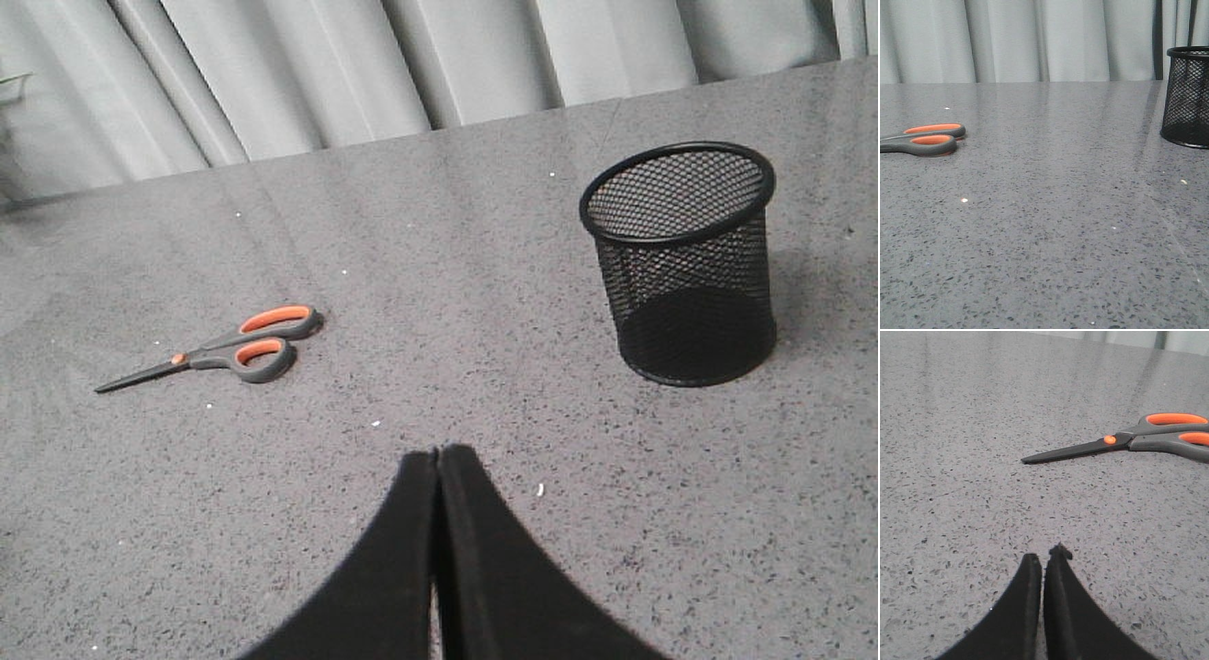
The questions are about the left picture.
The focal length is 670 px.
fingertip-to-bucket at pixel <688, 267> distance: 9 inches
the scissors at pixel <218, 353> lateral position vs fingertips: left: 7 inches
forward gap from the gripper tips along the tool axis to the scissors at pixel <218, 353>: 15 inches
